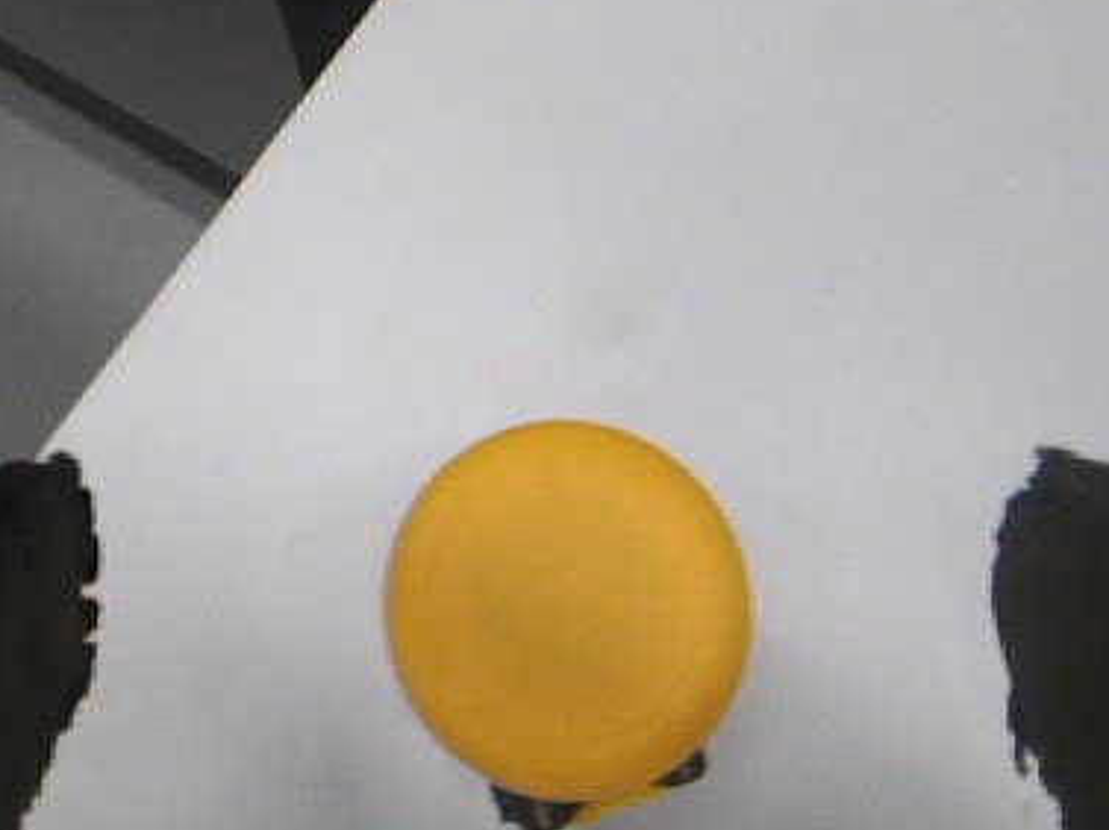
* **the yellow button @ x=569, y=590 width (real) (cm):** 3.8
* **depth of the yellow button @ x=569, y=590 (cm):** 15.1
